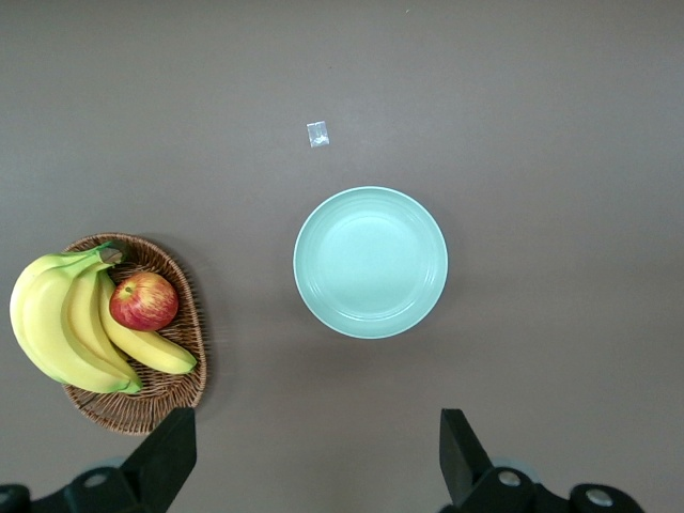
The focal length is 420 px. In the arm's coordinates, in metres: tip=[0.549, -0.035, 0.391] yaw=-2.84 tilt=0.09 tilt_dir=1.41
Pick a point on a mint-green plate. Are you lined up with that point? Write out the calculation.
Mint-green plate: at (371, 262)
Where the gripper would land: (348, 259)
Error right in the image ≈ 0.030 m
Error up in the image ≈ -0.005 m
Image right, in the arm's axes = (cos(yaw), sin(yaw)) = (cos(-2.84), sin(-2.84)) = (-0.955, -0.297)
Image up, in the arm's axes = (-sin(yaw), cos(yaw)) = (0.297, -0.955)
Move = error right × image right + error up × image up = 0.030 × (-0.955, -0.297) + (-0.005) × (0.297, -0.955) = (-0.030, -0.004) m
New position = tip + move = (0.549, -0.035) + (-0.030, -0.004) = (0.519, -0.039) m
Length of the move = √((-0.030)² + (-0.004)²) = 0.030 m
Lined up (within 0.02 m)? 0.030 ≥ 0.02, so no
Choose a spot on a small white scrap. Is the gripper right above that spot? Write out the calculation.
Small white scrap: at (316, 128)
Where the gripper would land: (348, 259)
Error right in the image ≈ -0.037 m
Error up in the image ≈ 0.170 m
Image right, in the arm's axes = (cos(yaw), sin(yaw)) = (cos(-2.84), sin(-2.84)) = (-0.955, -0.297)
Image up, in the arm's axes = (-sin(yaw), cos(yaw)) = (0.297, -0.955)
Move = error right × image right + error up × image up = -0.037 × (-0.955, -0.297) + 0.170 × (0.297, -0.955) = (0.086, -0.151) m
New position = tip + move = (0.549, -0.035) + (0.086, -0.151) = (0.635, -0.186) m
Length of the move = √(0.086² + (-0.151)²) = 0.174 m
Lined up (within 0.02 m)? 0.174 ≥ 0.02, so no
